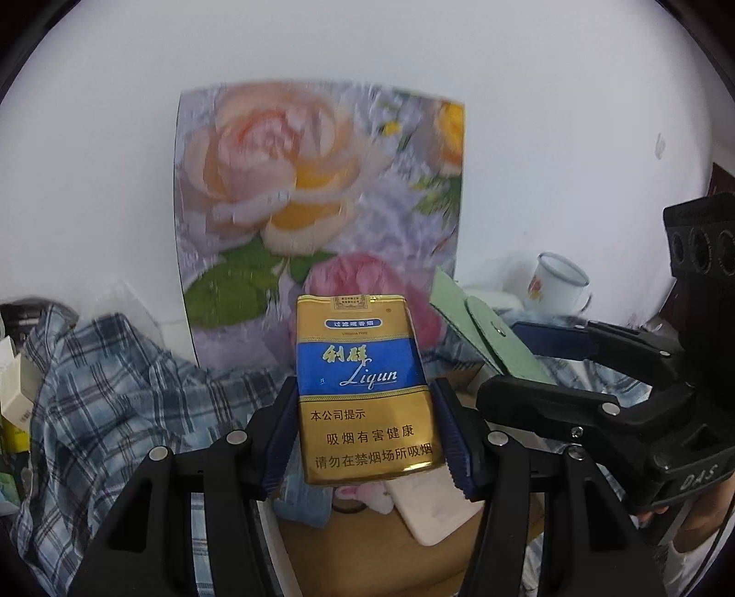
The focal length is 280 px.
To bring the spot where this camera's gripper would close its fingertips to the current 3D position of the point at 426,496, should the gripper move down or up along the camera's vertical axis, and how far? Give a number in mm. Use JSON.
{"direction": "down", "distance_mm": 109}

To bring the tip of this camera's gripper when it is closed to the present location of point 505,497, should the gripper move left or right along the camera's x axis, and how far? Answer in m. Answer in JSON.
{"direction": "right", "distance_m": 0.035}

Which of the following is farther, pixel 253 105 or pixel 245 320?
pixel 245 320

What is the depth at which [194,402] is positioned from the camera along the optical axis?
21.1 centimetres

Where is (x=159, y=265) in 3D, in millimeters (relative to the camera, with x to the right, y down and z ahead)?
(-261, -56, 280)

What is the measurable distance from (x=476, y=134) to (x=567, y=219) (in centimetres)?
32.1

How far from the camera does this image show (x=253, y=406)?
0.25 metres

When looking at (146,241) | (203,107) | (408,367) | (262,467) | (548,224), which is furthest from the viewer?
(548,224)

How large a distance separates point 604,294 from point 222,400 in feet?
3.74

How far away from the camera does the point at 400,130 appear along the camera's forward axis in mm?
237

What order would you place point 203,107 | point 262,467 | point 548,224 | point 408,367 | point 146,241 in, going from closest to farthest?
1. point 262,467
2. point 408,367
3. point 203,107
4. point 146,241
5. point 548,224

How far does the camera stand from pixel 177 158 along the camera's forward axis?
0.19 meters

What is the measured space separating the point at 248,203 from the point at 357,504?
0.901 ft

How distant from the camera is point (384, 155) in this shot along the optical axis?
0.24 meters

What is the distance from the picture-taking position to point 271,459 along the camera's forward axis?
7.2 cm

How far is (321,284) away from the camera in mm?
276

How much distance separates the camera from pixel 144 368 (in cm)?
21.8

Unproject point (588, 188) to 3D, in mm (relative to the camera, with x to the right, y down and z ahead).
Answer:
(491, -269, 440)

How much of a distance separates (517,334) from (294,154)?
231mm

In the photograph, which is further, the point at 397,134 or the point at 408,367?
the point at 397,134

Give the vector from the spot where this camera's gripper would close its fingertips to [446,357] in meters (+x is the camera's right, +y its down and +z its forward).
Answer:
(0.093, 0.022, 0.190)

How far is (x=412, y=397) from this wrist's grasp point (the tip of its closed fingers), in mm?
31

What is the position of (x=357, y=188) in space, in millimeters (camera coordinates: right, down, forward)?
(-10, -115, 250)

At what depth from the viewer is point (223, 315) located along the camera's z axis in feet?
0.84

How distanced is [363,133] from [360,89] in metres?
0.05

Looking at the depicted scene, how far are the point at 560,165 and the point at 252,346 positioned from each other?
1.907 ft

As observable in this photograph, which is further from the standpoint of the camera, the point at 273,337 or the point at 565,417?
the point at 273,337
